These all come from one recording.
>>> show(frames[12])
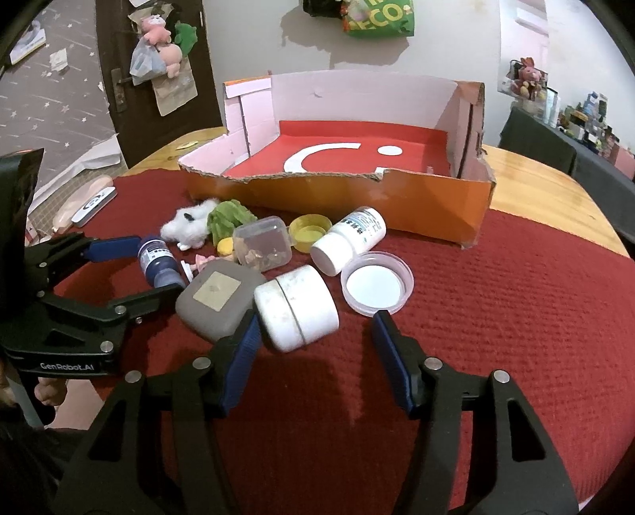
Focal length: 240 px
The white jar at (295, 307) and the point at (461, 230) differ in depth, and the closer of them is the white jar at (295, 307).
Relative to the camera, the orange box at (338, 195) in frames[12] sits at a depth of 6 inches.
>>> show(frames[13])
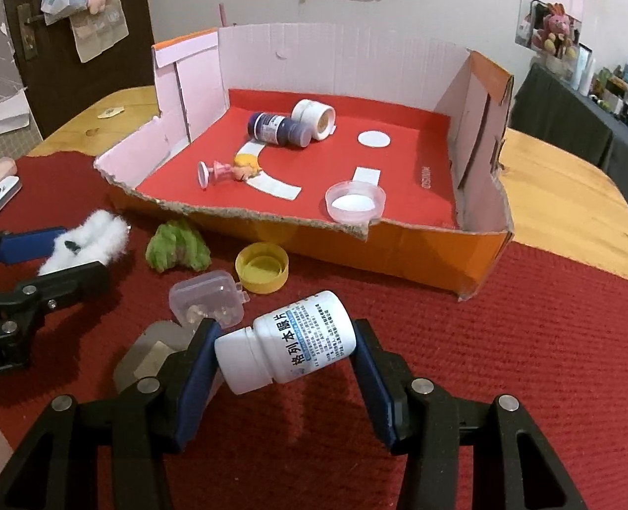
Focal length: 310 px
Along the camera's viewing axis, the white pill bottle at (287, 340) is 4 inches out.
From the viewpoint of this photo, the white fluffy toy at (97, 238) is 5 inches away.
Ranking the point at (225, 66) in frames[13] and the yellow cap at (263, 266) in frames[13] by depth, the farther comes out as the point at (225, 66) in frames[13].
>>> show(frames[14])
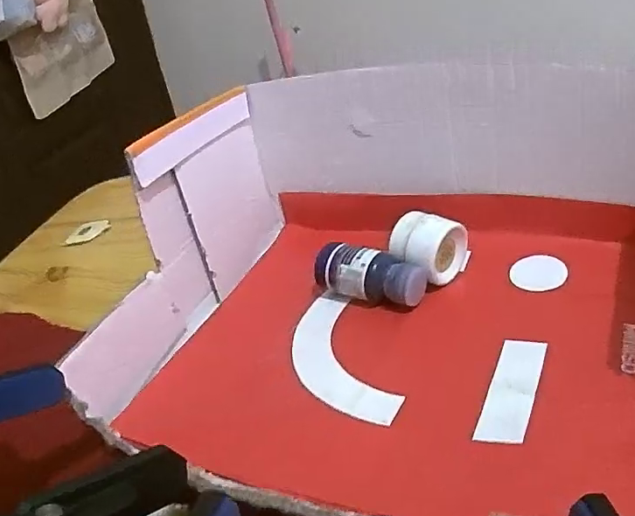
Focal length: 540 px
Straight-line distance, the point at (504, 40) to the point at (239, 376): 44 inches.
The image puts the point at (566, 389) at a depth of 8 inches.
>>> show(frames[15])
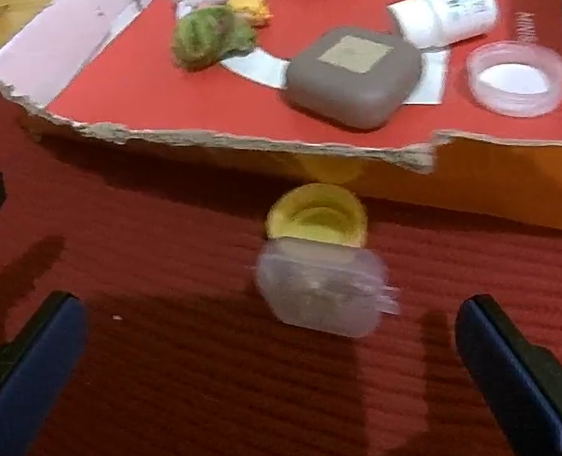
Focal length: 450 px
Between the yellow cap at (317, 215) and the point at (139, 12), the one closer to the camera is the yellow cap at (317, 215).
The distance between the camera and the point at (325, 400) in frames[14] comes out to 9 inches.
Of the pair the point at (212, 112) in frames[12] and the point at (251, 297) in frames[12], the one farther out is the point at (212, 112) in frames[12].
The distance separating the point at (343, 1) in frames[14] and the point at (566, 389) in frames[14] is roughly 49 inches.
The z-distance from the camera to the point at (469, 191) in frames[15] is 5 inches.
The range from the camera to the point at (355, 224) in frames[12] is 6 inches.
